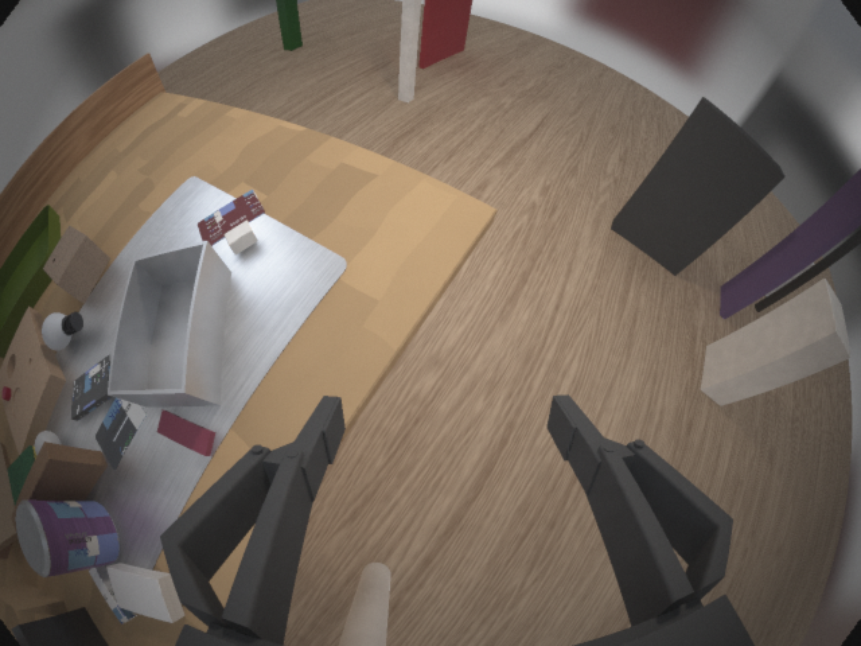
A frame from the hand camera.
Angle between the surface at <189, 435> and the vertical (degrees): 90
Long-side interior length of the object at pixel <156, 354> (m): 0.14
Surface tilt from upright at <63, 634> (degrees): 0
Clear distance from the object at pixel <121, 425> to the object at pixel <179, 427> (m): 0.03
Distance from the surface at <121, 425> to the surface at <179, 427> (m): 0.10
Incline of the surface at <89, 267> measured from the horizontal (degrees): 90
